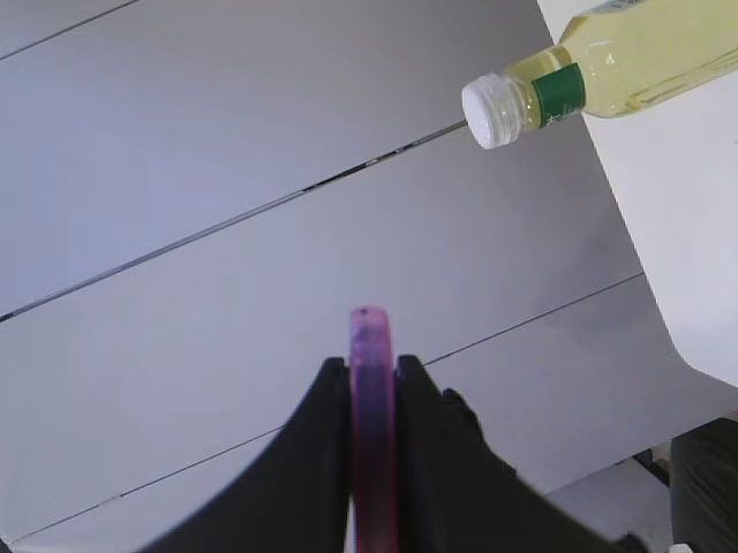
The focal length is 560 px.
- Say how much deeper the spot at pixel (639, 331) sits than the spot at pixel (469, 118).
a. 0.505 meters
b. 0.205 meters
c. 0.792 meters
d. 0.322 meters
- c
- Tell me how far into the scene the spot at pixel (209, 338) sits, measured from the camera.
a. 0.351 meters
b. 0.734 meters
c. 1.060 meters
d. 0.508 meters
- c
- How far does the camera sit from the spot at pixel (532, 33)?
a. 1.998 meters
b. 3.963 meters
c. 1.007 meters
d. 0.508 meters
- c
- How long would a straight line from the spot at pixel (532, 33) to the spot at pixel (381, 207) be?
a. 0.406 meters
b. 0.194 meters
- a
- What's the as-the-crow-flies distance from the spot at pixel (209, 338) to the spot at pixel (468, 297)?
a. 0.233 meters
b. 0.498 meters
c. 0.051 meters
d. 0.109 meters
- b
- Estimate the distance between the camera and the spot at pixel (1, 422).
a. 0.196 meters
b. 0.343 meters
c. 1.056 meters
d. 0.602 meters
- c
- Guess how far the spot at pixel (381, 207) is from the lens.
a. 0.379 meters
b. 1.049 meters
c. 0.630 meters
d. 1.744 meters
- b
